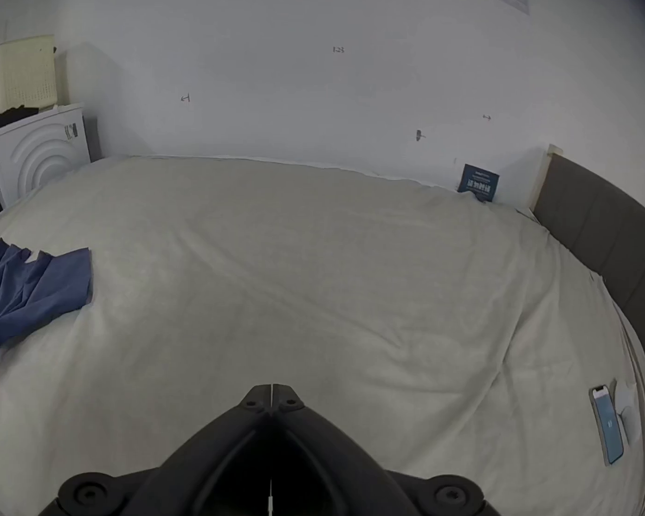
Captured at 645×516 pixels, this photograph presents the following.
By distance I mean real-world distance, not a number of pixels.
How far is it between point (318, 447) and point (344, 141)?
3.576ft

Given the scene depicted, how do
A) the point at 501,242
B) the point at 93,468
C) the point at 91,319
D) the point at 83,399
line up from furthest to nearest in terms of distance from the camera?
the point at 501,242 → the point at 91,319 → the point at 83,399 → the point at 93,468

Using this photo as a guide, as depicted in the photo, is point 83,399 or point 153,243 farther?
point 153,243

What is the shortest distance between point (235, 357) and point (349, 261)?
24.6 cm

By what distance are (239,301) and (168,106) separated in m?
1.170

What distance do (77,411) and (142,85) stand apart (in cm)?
140.4

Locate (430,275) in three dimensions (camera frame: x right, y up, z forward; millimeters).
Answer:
(191, -29, 445)

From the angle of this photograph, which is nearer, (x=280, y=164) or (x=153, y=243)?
(x=153, y=243)

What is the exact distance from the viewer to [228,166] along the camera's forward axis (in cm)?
82.4

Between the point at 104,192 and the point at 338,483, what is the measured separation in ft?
2.918

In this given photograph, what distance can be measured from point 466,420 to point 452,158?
3.339ft

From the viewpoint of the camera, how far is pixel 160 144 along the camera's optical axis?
1074 mm

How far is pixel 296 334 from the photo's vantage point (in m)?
0.309

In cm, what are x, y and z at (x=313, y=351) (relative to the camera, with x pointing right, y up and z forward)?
(-0.8, -10.9, 29.4)

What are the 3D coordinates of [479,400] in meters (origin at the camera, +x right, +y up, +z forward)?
(0.205, -0.168, 0.264)

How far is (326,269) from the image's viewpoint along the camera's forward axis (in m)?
0.418

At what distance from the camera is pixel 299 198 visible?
0.637 meters

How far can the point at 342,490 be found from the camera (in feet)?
0.156

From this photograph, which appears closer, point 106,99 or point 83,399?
point 83,399

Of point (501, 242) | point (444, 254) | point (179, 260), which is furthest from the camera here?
point (501, 242)

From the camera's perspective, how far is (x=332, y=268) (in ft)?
1.378

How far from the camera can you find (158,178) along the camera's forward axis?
68.8 centimetres

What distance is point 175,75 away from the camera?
88.6 centimetres
